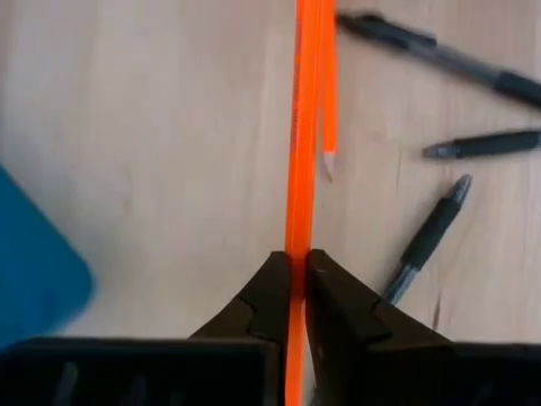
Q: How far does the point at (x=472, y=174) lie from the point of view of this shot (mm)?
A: About 189 millimetres.
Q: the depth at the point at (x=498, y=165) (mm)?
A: About 189 millimetres.
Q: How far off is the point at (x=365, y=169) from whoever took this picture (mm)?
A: About 189 millimetres.
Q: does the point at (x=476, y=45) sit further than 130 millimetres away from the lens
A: Yes.
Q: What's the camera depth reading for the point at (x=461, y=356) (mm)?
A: About 35 millimetres.
